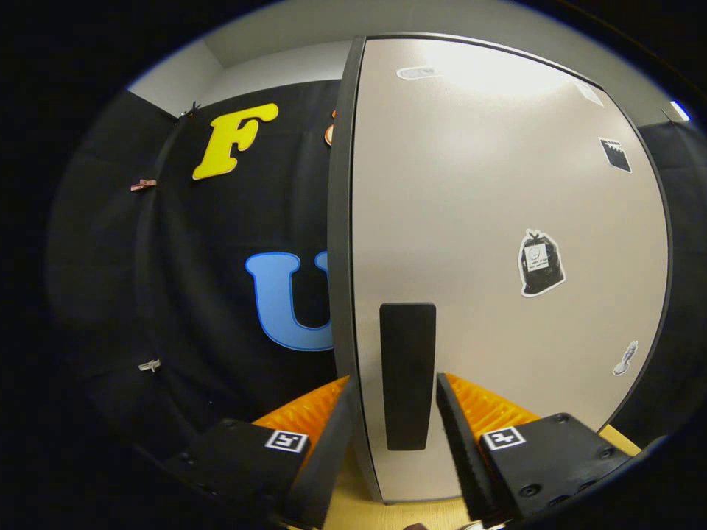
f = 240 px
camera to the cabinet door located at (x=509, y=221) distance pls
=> around 0.147 meters
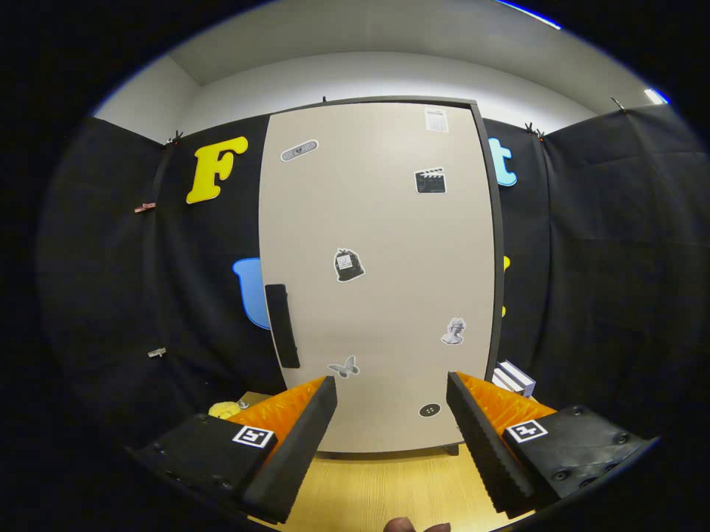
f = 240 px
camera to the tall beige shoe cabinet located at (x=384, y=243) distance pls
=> around 0.300 meters
